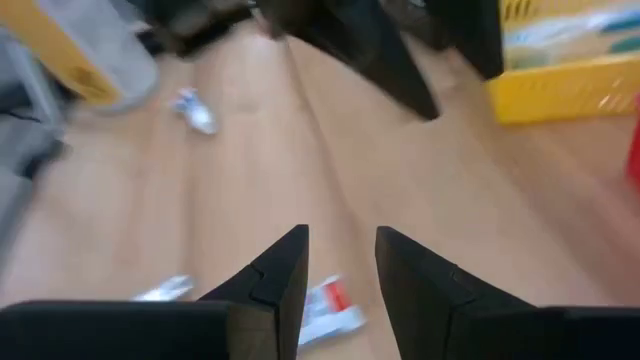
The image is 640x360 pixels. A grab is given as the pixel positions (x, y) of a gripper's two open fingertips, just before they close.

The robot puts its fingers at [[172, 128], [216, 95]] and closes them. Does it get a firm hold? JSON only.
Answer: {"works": true}

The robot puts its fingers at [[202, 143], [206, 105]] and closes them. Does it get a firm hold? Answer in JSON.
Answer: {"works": false, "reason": "finger_hits_object"}

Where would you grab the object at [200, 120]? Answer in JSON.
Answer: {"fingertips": [[181, 123], [212, 104]]}

